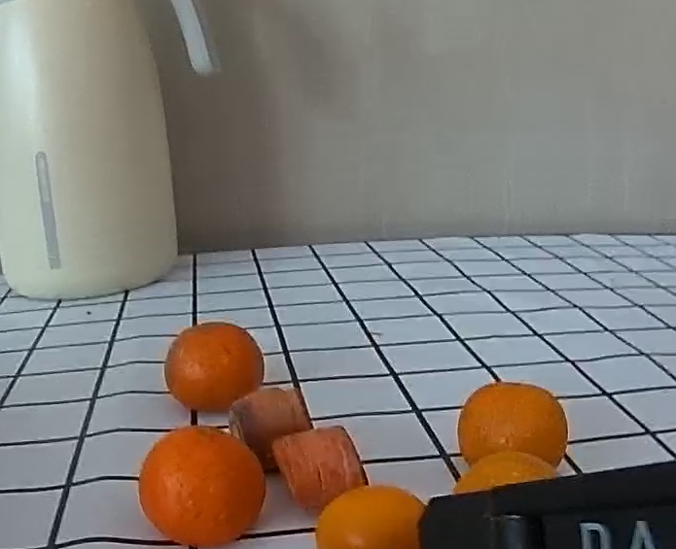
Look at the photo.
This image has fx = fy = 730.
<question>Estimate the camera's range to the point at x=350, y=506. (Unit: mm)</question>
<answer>188 mm</answer>
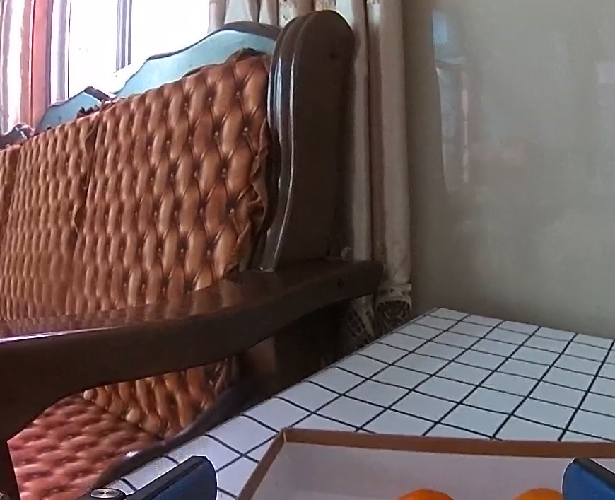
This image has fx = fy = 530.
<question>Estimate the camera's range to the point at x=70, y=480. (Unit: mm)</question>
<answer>560 mm</answer>
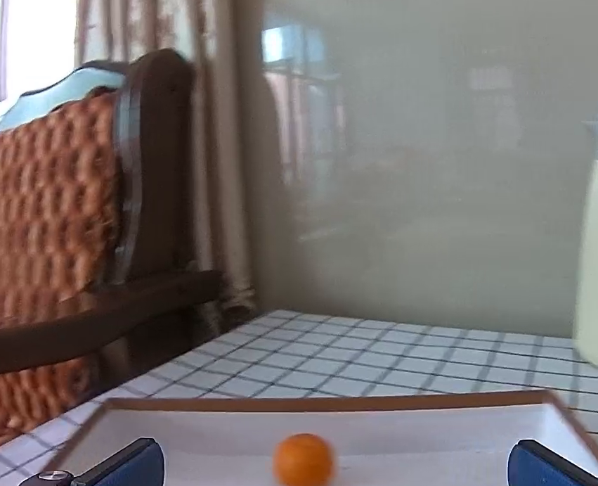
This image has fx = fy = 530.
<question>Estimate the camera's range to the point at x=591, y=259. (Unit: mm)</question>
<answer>476 mm</answer>
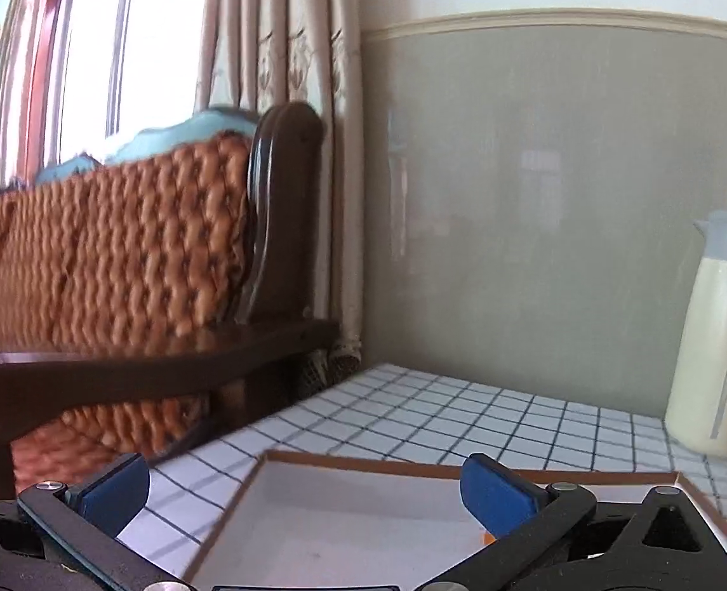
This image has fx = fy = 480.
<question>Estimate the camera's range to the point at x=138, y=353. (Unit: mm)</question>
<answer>415 mm</answer>
